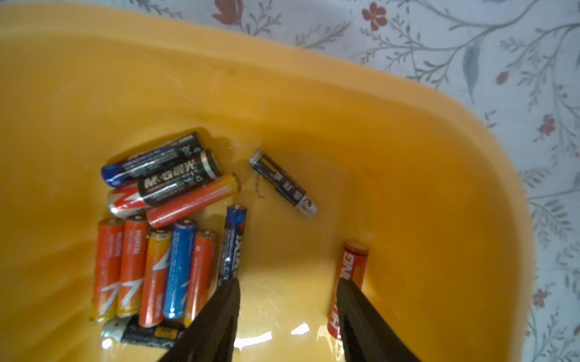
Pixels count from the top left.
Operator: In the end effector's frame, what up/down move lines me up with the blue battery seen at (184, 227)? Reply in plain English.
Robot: The up/down offset of the blue battery seen at (184, 227) from the tool axis, in gripper coordinates, is 2.6 cm up.
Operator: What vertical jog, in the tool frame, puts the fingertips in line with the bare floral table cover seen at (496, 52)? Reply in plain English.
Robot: In the gripper's own frame, the bare floral table cover's up/down displacement from the approach line is 9.7 cm up.
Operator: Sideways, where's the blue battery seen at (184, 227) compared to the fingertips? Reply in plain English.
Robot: The arm's lateral step to align the jaws with the blue battery seen at (184, 227) is 4.9 cm left.
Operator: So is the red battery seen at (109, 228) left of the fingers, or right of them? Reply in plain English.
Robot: Compared with the jaws, the red battery seen at (109, 228) is off to the left.
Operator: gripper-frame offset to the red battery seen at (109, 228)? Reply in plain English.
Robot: In the tool frame, the offset from the fingertips to the red battery seen at (109, 228) is 7.8 cm left, 3.0 cm up and 0.7 cm forward.
